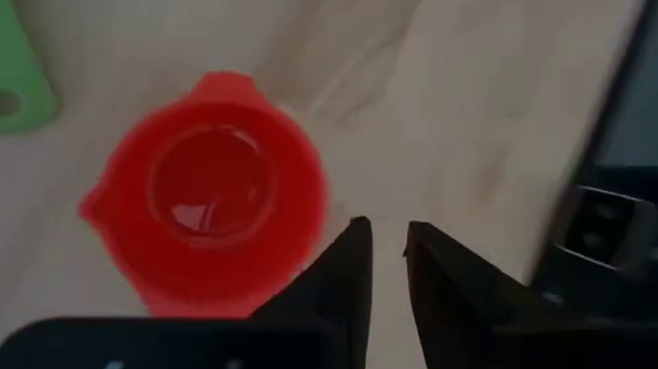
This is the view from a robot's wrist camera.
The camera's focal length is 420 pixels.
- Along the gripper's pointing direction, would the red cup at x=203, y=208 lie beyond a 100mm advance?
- Nope
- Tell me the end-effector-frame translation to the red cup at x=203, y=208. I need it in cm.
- Left: 7.7cm, then down: 2.3cm, then forward: 6.9cm
